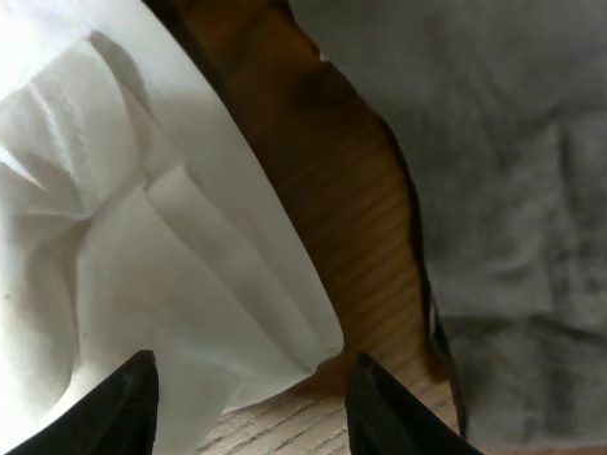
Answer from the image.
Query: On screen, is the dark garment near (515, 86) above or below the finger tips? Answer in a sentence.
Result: In the 2D image, the dark garment near (515, 86) is above the finger tips.
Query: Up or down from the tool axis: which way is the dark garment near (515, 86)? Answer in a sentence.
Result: It's up.
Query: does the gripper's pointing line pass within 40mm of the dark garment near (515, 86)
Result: No
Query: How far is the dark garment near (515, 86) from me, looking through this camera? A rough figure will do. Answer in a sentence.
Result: It's 84mm away.
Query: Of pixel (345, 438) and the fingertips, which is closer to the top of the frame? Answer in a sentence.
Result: The fingertips are closer to the top edge than pixel (345, 438).
